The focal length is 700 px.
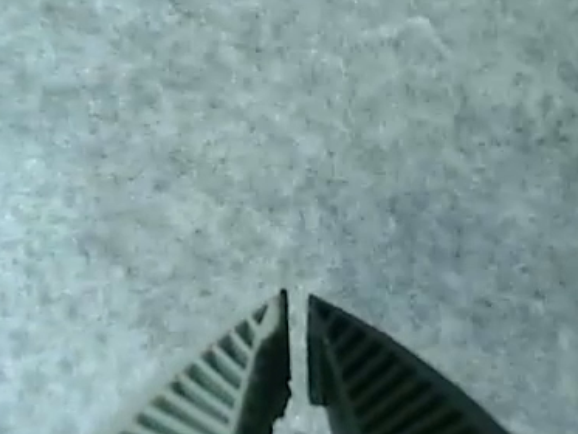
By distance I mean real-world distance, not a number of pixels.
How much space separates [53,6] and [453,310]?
0.110m

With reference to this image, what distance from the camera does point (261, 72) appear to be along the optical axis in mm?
156

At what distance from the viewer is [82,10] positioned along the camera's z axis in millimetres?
159

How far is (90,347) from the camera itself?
0.163 m

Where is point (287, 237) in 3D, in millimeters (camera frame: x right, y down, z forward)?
(0, 5, 158)

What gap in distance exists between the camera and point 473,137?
153mm

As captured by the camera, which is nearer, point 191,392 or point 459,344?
point 191,392

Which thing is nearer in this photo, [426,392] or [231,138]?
[426,392]

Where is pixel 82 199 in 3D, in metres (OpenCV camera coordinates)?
(-0.045, -0.004, 0.161)

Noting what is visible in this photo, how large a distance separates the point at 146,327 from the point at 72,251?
24 millimetres

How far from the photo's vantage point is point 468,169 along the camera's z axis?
0.153 m

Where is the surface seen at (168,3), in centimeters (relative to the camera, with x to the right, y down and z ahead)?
(-2.6, -4.6, 15.7)

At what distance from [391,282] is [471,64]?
0.052 metres

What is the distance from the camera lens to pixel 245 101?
15.7 centimetres

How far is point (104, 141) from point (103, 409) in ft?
0.198

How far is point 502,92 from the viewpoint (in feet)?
0.498

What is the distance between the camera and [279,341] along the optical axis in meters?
0.120

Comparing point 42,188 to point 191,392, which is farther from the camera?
point 42,188

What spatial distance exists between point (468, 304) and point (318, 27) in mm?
70

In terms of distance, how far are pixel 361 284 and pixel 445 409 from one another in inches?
2.37

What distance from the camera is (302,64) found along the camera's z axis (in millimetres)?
155
